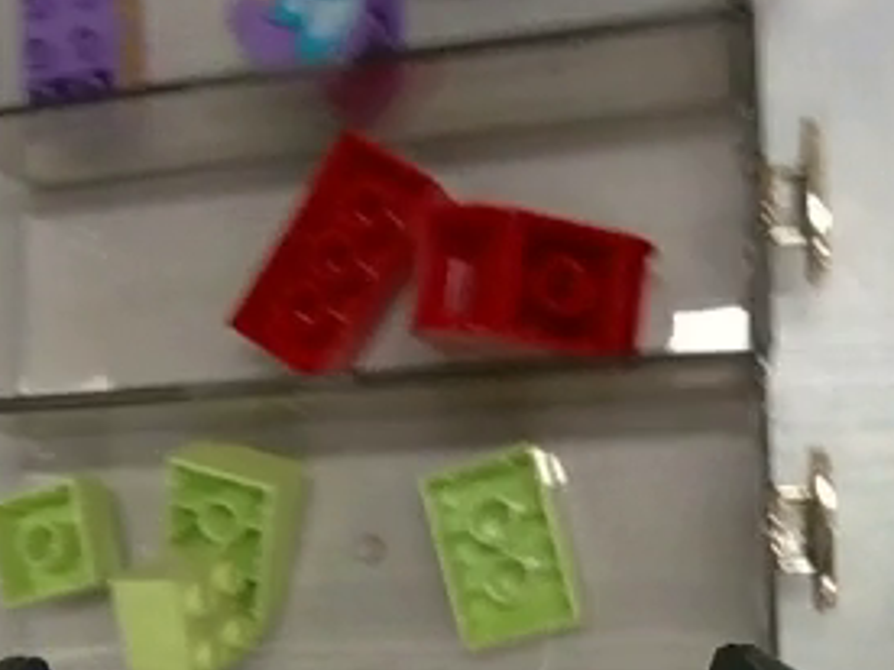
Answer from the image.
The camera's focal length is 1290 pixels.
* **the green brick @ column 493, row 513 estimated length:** 5 centimetres.
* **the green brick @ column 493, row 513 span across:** 3 centimetres.
